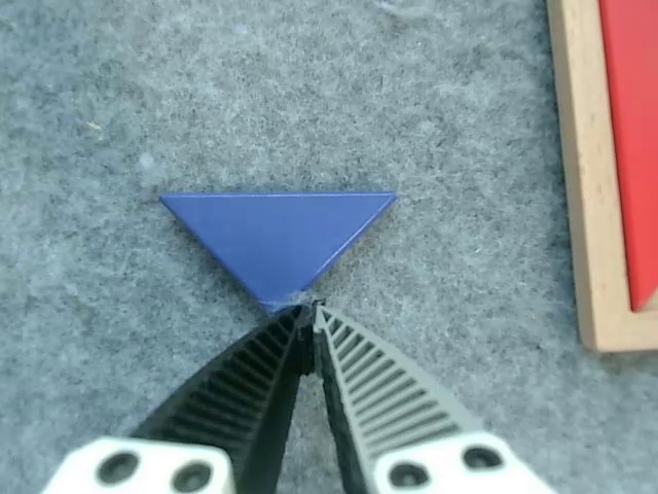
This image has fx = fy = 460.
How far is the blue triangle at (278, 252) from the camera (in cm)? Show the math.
Real size ~ 3.0 cm
Edges: (278, 192), (279, 307)
Size in pixels = sqrt((279 - 278)**2 + (307 - 192)**2) = 115 px
Distance = focal length * real size / size in pixels = 460 * 3.0 / 115 = 12.0 cm
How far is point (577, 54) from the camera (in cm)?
11.7
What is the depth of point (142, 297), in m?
0.129
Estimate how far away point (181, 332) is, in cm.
12.8
